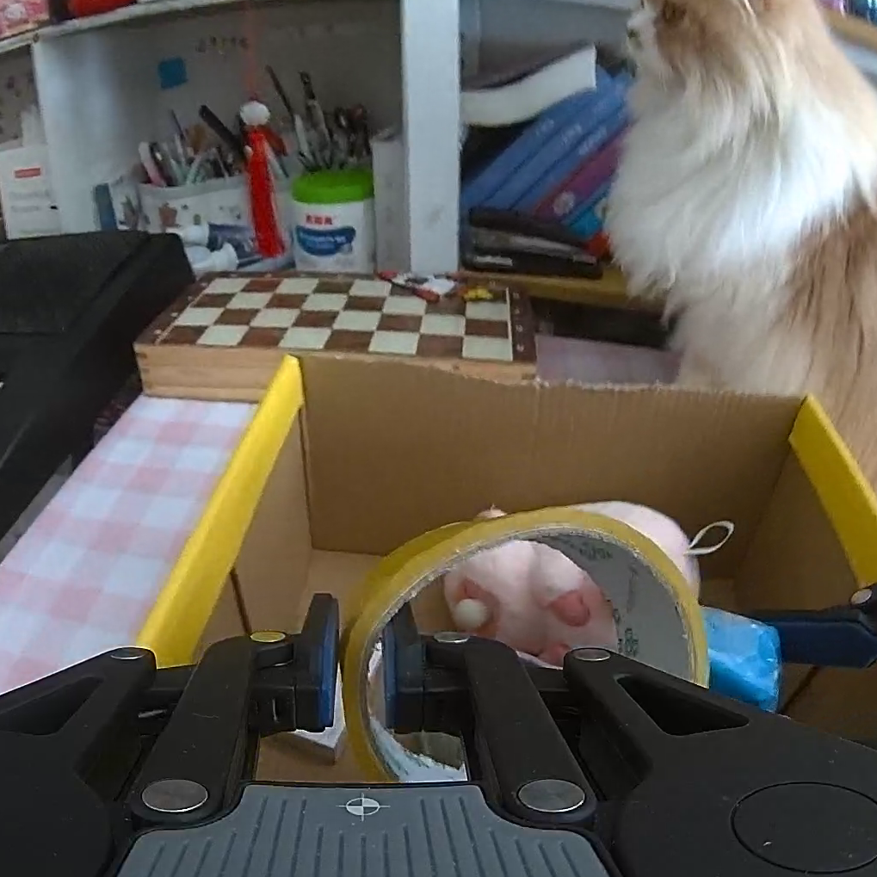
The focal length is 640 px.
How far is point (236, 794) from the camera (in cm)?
6.0
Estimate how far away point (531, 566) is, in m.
0.246
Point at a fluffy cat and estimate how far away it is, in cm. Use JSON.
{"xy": [815, 256], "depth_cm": 26.9}
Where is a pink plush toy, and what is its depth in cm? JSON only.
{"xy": [518, 594], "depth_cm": 24.5}
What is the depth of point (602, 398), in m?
0.253
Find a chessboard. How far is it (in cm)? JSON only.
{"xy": [222, 341], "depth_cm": 43.8}
